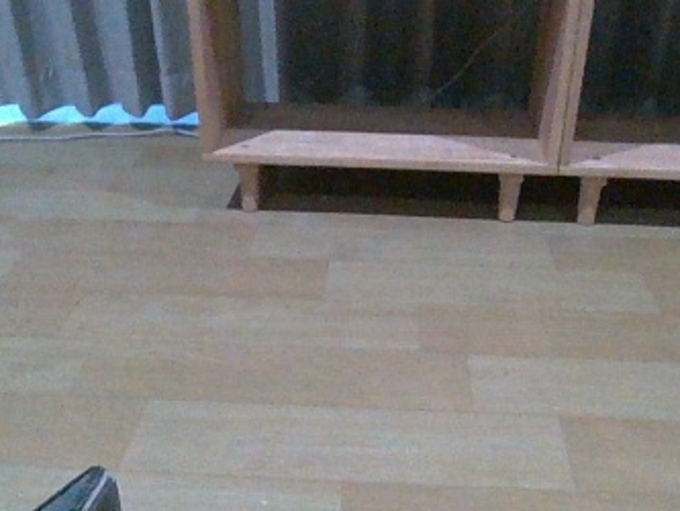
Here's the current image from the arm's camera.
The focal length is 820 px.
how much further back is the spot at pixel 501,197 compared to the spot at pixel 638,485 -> 24.2 in
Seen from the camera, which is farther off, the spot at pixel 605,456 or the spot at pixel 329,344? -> the spot at pixel 329,344
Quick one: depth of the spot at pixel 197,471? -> 33.3 in
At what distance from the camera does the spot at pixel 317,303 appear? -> 45.7 in
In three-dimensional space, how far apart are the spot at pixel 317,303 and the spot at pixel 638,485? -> 20.1 in
